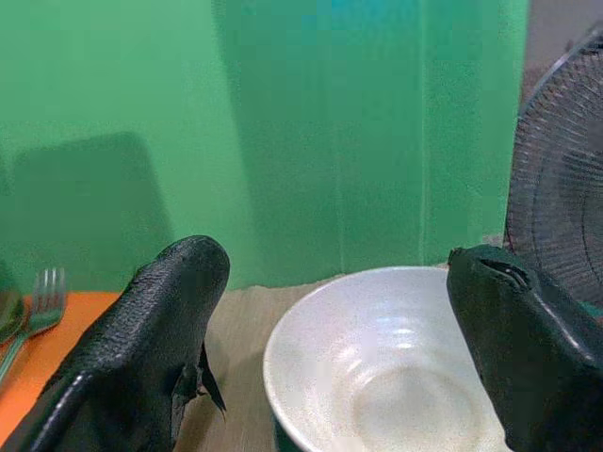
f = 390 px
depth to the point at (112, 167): 31.5 cm.
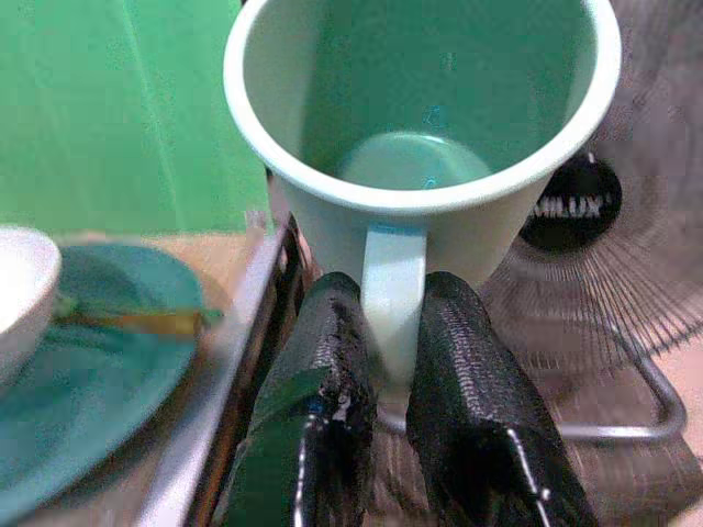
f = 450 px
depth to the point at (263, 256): 37.5 cm.
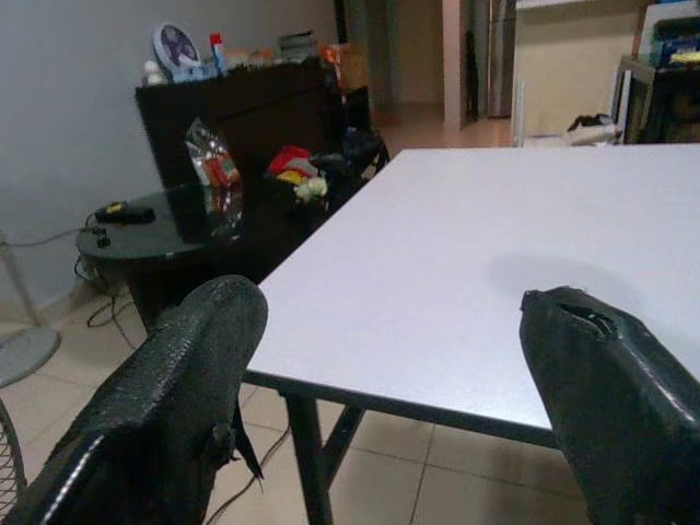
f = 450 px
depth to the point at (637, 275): 43.0 cm.
